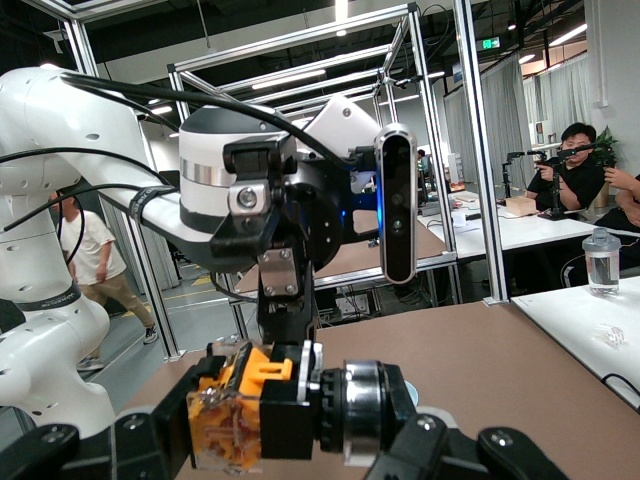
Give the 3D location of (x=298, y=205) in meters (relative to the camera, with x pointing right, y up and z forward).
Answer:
(-0.016, 0.024, 0.260)

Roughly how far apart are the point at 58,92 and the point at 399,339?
1.007 m

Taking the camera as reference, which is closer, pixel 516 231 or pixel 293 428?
pixel 293 428

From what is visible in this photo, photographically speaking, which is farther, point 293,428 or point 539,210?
point 539,210

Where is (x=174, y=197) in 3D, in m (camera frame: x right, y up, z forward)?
(-0.140, 0.042, 0.366)

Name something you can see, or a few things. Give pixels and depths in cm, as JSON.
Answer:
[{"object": "orange switch", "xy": [290, 405], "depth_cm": 11.9}]

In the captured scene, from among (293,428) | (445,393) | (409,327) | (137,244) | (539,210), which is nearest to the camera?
(293,428)

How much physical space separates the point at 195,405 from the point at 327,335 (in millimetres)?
1199

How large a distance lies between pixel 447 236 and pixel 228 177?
1790 millimetres

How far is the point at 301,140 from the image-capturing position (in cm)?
24.6

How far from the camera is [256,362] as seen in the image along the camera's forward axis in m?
0.133

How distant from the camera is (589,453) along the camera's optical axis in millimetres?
624

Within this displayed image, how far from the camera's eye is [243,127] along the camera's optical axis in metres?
0.256

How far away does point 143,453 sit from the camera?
0.095 m

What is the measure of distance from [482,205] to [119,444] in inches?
49.41

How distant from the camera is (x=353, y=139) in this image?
26.8cm

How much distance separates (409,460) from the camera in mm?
91

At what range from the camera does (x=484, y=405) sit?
0.790 meters
